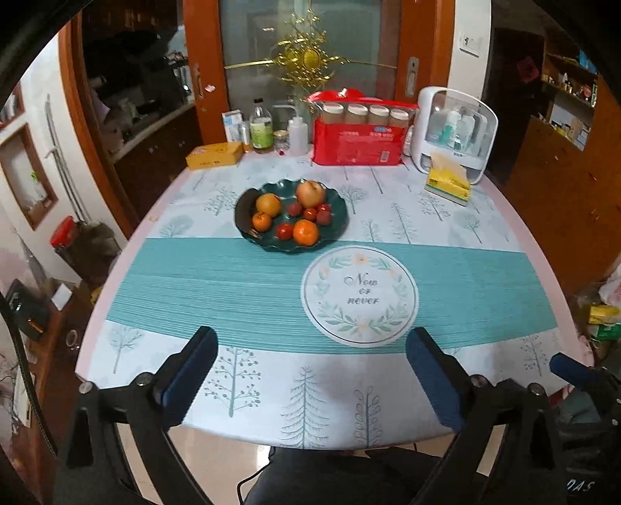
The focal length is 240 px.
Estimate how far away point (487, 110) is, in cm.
46.6
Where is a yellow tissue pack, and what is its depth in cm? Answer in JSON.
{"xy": [446, 184], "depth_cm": 55.4}
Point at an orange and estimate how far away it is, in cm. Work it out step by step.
Location: (305, 232)
Edges: (292, 233), (319, 233)
Size in the image = 319 - 292 = 27 px
Real size ≈ 4.7 cm
Distance = focal length × real size / size in the image = 240 × 4.7 / 27 = 41.8 cm
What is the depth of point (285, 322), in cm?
35.7
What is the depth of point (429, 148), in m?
0.585
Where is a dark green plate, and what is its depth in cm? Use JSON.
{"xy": [337, 229], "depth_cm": 45.3}
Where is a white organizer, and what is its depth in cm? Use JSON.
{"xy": [452, 129], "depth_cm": 58.5}
